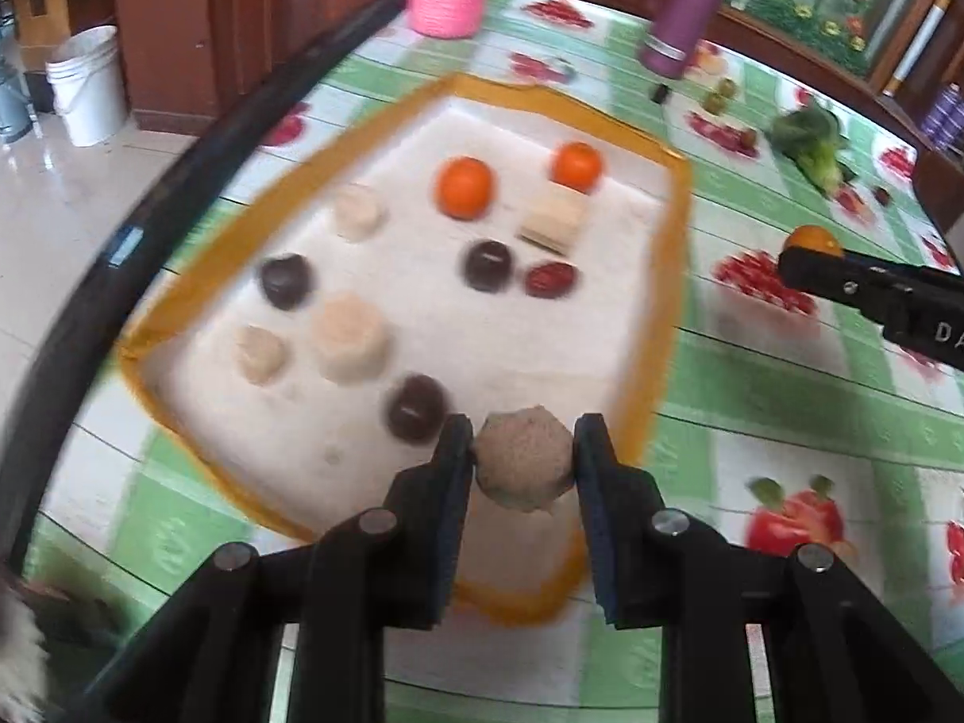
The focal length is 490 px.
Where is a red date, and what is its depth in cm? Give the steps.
Location: (552, 280)
Endpoints: (525, 280), (577, 280)
Size in the image = 577 − 525 = 52 px
Actual size ≈ 2.8 cm
Distance from the camera = focal length × actual size / size in the image = 490 × 2.8 / 52 = 26.4 cm
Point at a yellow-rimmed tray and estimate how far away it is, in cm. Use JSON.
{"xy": [300, 451], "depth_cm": 17.4}
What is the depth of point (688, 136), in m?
0.42
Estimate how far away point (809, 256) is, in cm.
17.7
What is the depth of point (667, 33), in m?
0.48
